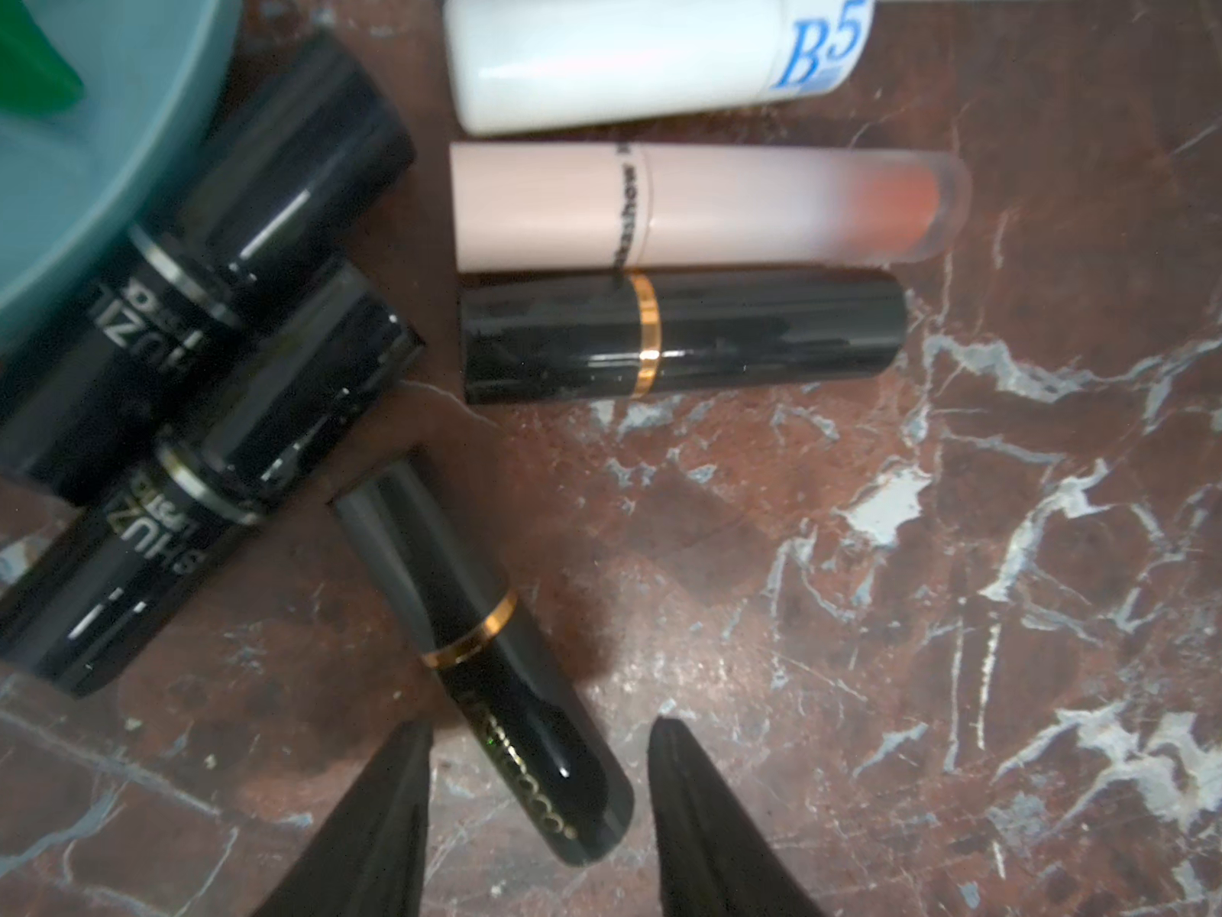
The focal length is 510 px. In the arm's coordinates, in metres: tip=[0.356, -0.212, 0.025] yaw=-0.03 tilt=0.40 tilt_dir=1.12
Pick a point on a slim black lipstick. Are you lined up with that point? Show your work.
Slim black lipstick: pixel (481, 652)
Spot straight below the gripper: (538, 746)
Offset right in the picture ≈ -0.011 m
Offset up in the picture ≈ 0.021 m
Picture right, in the arm's axes = (cos(yaw), sin(yaw)) = (cos(-0.03), sin(-0.03)) = (1.000, -0.030)
Picture up, in the arm's axes = (-sin(yaw), cos(yaw)) = (0.030, 1.000)
Move = offset right × picture right + offset up × picture up = -0.011 × (1.000, -0.030) + 0.021 × (0.030, 1.000) = (-0.010, 0.021) m
New position = tip + move = (0.356, -0.212) + (-0.010, 0.021) = (0.346, -0.191) m
Distance to move = √((-0.010)² + 0.021²) = 0.023 m
Lined up (within 0.02 m)? 0.023 ≥ 0.02, so no
